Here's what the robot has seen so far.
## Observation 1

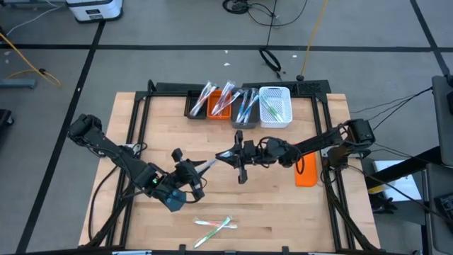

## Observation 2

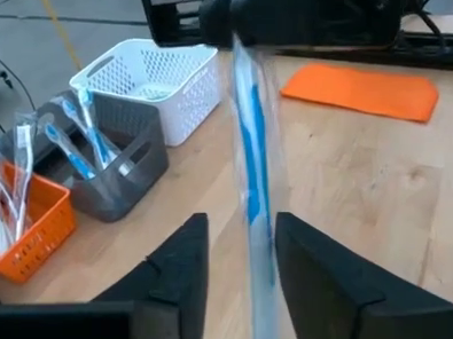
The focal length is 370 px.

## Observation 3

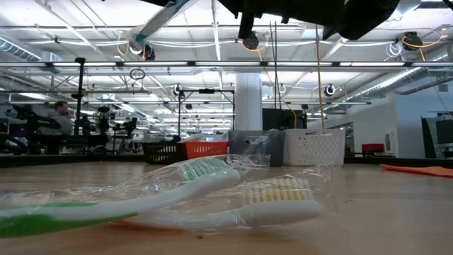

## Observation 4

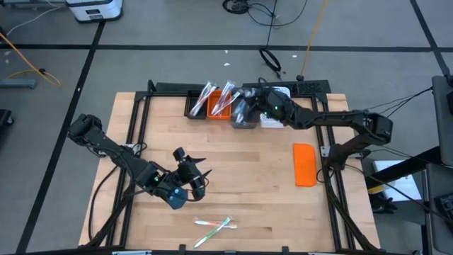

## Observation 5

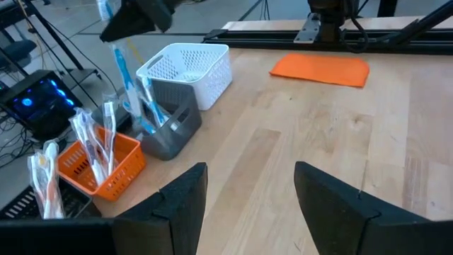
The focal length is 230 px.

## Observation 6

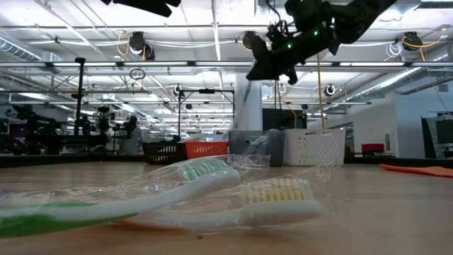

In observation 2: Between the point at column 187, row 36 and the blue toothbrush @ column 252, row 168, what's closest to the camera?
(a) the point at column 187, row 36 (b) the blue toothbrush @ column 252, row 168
b
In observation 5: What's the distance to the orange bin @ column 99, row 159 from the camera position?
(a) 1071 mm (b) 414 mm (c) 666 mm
b
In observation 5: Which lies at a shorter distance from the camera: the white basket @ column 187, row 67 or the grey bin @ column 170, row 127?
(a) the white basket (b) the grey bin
b
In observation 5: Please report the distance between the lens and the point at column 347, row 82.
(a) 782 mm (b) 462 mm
b
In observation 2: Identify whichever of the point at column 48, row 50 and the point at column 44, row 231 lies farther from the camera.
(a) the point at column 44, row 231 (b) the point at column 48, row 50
b
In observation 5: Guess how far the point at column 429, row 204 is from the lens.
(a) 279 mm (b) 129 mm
a
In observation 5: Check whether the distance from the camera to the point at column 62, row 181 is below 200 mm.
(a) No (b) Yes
a
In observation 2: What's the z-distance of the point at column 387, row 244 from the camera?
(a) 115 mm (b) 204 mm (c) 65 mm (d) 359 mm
d
